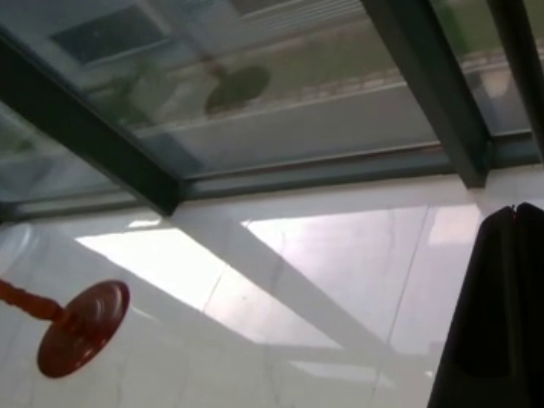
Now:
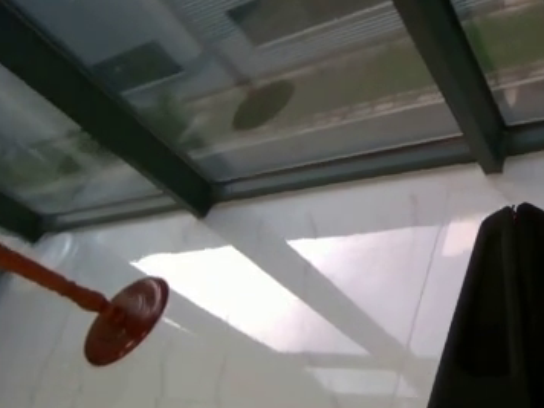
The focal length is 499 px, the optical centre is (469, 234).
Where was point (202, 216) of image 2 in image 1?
[168, 214]
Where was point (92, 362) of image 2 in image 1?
[46, 374]
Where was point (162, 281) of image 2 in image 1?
[123, 285]
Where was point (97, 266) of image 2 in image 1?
[57, 264]
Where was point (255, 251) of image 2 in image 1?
[226, 252]
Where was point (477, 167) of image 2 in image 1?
[458, 179]
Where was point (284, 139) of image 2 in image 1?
[254, 138]
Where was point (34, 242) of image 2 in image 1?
out of view
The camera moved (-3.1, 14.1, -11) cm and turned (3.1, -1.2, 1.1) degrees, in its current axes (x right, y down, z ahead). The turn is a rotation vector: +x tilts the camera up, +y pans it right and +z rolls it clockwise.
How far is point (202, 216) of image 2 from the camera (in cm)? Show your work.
In image 1: (168, 214)
Lens distortion: small
With the camera's turn undone = (168, 214) rotated by (-3.1, 1.2, -1.1) degrees = (182, 247)
Parallax in y = 247 - 216 = 31 px
Pixels from centre = 247 - 234 = 13 px
Depth = (focal length * move down - pixels from centre * move ahead) / parallax = (499 * 14.1 - 13 * (-11)) / 31 = (7035.9 - (-143)) / 31 = 7178.9 / 31 = 231.6 cm
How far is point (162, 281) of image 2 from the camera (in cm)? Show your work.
In image 1: (123, 285)
Lens distortion: small
With the camera's turn undone = (123, 285) rotated by (-3.1, 1.2, -1.1) degrees = (137, 318)
Parallax in y = 318 - 281 = 37 px
Pixels from centre = 318 - 234 = 84 px
Depth = (focal length * move down - pixels from centre * move ahead) / parallax = (499 * 14.1 - 84 * (-11)) / 37 = (7035.9 - (-924)) / 37 = 7959.9 / 37 = 215.1 cm
